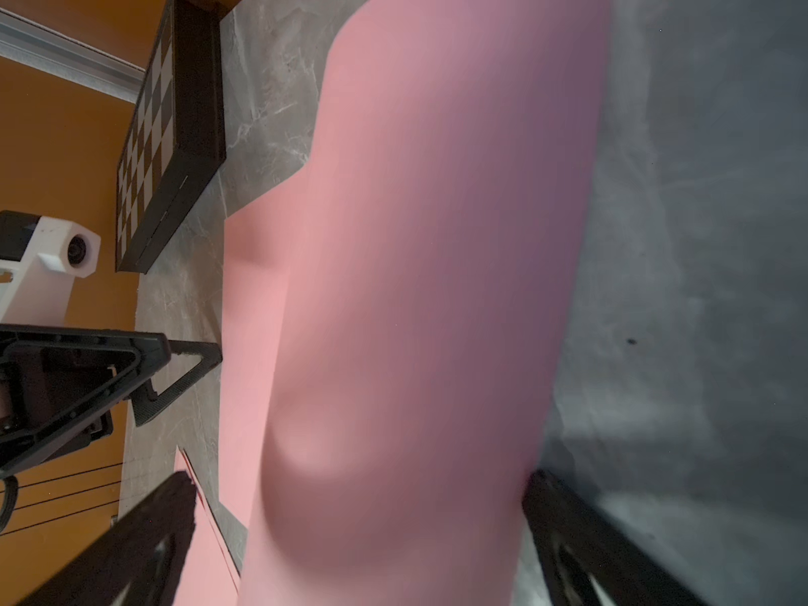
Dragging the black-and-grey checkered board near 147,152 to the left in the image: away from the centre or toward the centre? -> Away from the centre
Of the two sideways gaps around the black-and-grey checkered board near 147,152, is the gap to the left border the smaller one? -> Yes
